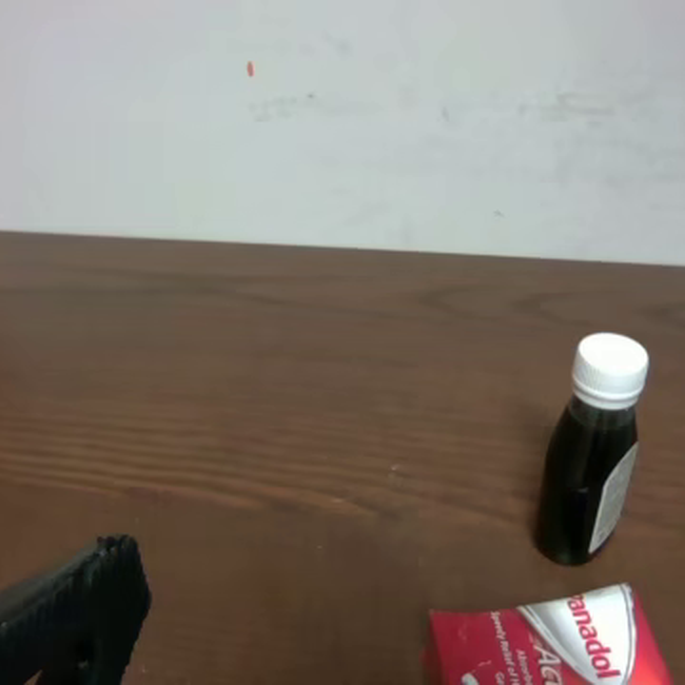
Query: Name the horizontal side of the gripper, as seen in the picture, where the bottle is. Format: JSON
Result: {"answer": "right"}
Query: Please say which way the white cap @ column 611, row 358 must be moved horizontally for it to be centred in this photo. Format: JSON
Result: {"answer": "left"}
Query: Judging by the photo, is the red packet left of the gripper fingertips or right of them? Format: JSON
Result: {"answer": "right"}
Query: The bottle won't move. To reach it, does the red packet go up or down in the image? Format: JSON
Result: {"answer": "up"}
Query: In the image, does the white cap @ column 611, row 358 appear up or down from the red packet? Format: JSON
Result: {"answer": "up"}
